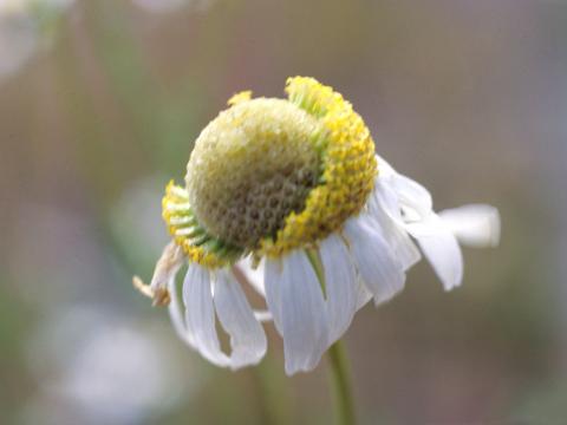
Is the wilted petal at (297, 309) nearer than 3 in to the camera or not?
yes
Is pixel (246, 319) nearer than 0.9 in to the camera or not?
no
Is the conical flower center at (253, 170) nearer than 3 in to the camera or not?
yes
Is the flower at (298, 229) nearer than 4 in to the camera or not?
yes
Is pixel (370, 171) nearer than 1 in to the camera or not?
no
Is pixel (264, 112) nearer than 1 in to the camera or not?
no
